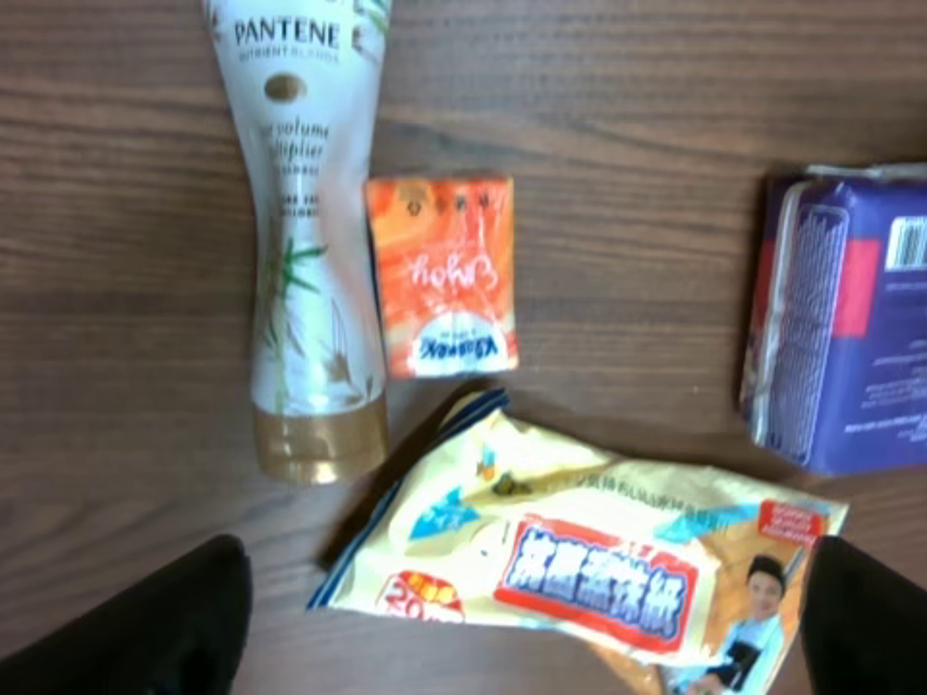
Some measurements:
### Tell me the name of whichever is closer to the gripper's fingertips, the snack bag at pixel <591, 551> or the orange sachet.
the orange sachet

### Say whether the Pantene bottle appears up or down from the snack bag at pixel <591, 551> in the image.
up

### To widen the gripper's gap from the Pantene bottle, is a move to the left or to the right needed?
right

